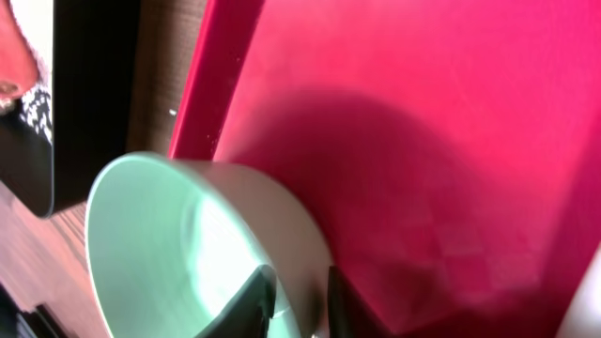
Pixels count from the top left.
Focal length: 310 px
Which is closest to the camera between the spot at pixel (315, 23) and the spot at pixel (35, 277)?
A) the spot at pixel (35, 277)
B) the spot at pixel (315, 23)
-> B
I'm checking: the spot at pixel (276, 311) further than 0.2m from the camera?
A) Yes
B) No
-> B
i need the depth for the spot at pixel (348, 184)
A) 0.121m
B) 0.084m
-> A
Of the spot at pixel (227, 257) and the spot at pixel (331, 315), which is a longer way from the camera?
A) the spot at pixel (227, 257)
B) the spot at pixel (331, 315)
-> A
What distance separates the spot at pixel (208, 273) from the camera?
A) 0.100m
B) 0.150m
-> B
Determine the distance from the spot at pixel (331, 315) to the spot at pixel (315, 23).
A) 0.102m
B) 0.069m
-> A
